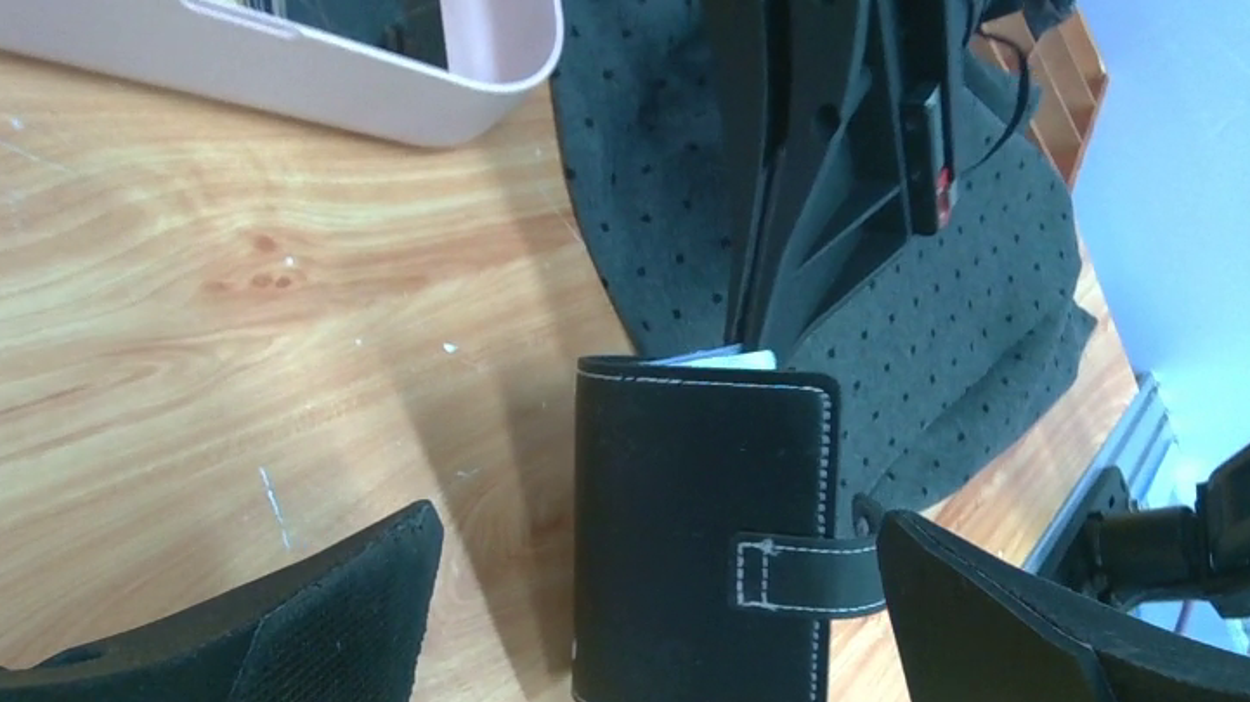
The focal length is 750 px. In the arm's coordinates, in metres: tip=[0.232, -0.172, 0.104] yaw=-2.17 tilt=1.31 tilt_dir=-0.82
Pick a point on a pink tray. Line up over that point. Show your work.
Pink tray: at (219, 51)
Where the gripper would land: (451, 571)
Error right in the image ≈ -0.091 m
Error up in the image ≈ 0.110 m
Image right, in the arm's axes = (cos(yaw), sin(yaw)) = (cos(-2.17), sin(-2.17)) = (-0.564, -0.826)
Image up, in the arm's axes = (-sin(yaw), cos(yaw)) = (0.826, -0.564)
Move = error right * image right + error up * image up = -0.091 * (-0.564, -0.826) + 0.110 * (0.826, -0.564) = (0.142, 0.013) m
New position = tip + move = (0.232, -0.172) + (0.142, 0.013) = (0.374, -0.159) m
Distance to move = sqrt(0.142^2 + 0.013^2) = 0.143 m
Lined up to begin with (within 0.02 m)? 0.143 >= 0.02, so no
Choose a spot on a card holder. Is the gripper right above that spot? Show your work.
Card holder: at (718, 579)
Where the gripper would land: (451, 571)
Error right in the image ≈ 0.044 m
Error up in the image ≈ -0.005 m
Image right, in the arm's axes = (cos(yaw), sin(yaw)) = (cos(-2.17), sin(-2.17)) = (-0.564, -0.826)
Image up, in the arm's axes = (-sin(yaw), cos(yaw)) = (0.826, -0.564)
Move = error right * image right + error up * image up = 0.044 * (-0.564, -0.826) + (-0.005) * (0.826, -0.564) = (-0.029, -0.034) m
New position = tip + move = (0.232, -0.172) + (-0.029, -0.034) = (0.203, -0.206) m
Distance to move = sqrt((-0.029)^2 + (-0.034)^2) = 0.045 m
Lined up (within 0.02 m)? 0.045 >= 0.02, so no
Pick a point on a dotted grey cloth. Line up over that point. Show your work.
Dotted grey cloth: at (949, 345)
Where the gripper would land: (451, 571)
Error right in the image ≈ 0.237 m
Error up in the image ≈ 0.137 m
Image right, in the arm's axes = (cos(yaw), sin(yaw)) = (cos(-2.17), sin(-2.17)) = (-0.564, -0.826)
Image up, in the arm's axes = (-sin(yaw), cos(yaw)) = (0.826, -0.564)
Move = error right * image right + error up * image up = 0.237 * (-0.564, -0.826) + 0.137 * (0.826, -0.564) = (-0.021, -0.273) m
New position = tip + move = (0.232, -0.172) + (-0.021, -0.273) = (0.211, -0.445) m
Distance to move = sqrt((-0.021)^2 + (-0.273)^2) = 0.274 m
Lined up to begin with (within 0.02 m)? 0.274 >= 0.02, so no
